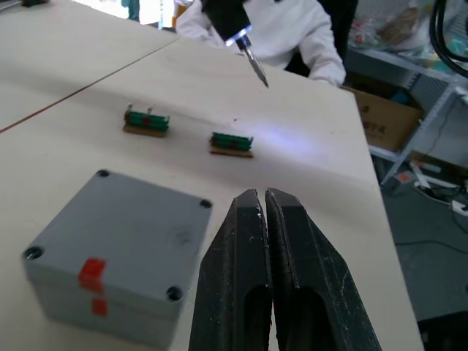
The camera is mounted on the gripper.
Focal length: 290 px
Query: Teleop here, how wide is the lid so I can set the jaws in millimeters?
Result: 76
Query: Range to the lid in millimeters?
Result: 152
